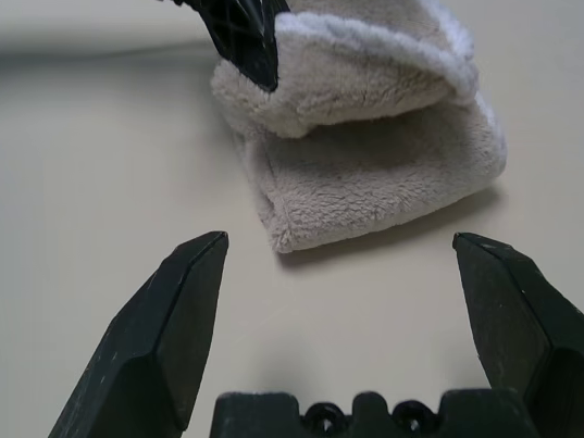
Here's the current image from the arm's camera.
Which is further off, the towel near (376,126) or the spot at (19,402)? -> It's the towel near (376,126).
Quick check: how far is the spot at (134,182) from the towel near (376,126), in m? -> Approximately 0.131 m.
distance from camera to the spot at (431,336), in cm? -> Somewhere near 18.3 cm.
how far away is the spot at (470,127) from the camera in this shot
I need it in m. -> Its depth is about 0.209 m.
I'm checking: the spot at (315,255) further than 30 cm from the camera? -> No.
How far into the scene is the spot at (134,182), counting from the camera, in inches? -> Looks like 9.0 in.
